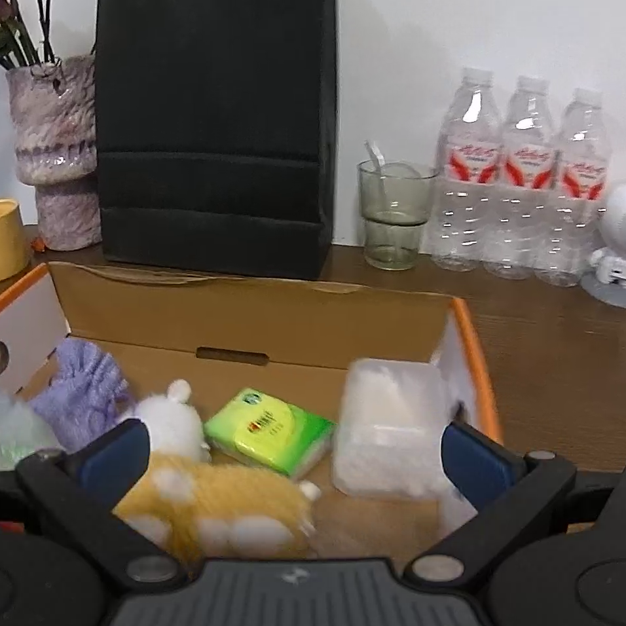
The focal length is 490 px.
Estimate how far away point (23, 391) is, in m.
0.334
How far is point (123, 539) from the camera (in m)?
0.061
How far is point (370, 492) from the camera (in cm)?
25.6
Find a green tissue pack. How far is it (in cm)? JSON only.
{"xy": [257, 427], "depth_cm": 28.7}
